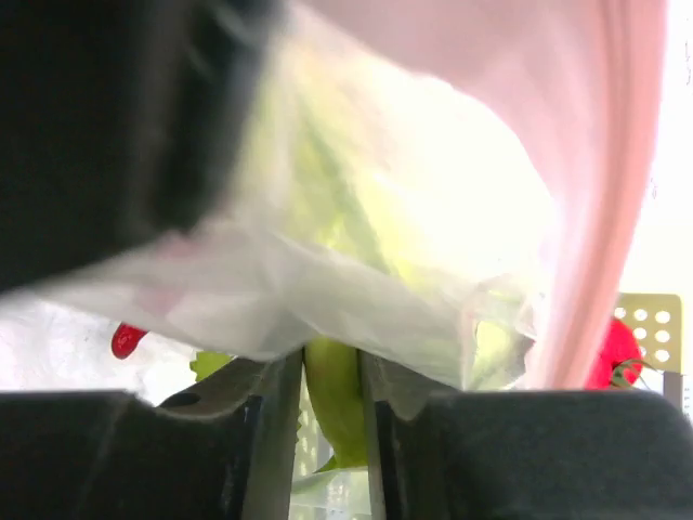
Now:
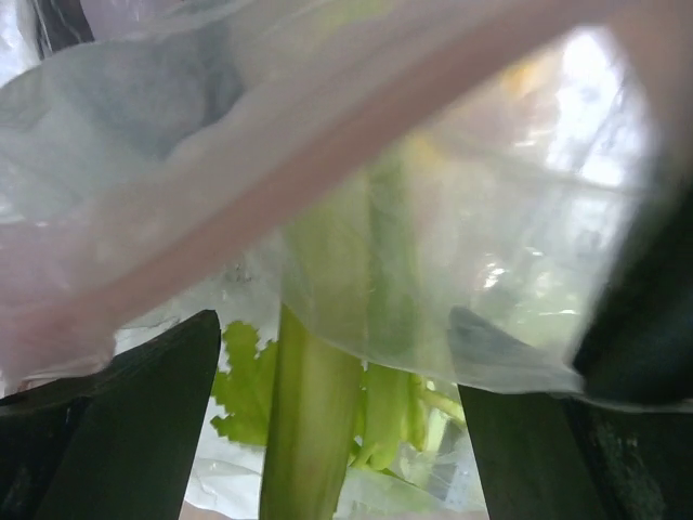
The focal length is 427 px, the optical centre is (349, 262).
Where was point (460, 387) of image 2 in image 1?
on the gripper
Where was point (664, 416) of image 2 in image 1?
on the gripper
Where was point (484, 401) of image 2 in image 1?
on the gripper
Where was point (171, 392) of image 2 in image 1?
on the gripper
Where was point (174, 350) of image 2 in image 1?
on the gripper
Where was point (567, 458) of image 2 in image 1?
on the gripper
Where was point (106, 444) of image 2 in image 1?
on the gripper
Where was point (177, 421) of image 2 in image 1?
on the gripper
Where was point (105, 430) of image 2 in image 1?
on the gripper
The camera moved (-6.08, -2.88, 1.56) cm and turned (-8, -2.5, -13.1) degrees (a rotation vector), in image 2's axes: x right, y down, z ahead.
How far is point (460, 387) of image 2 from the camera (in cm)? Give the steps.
Match in image 1: it moves with the camera, so can't triangulate
Estimated depth: about 13.3 cm
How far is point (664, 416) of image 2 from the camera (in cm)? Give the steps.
Match in image 1: it moves with the camera, so can't triangulate
Estimated depth: about 4.8 cm
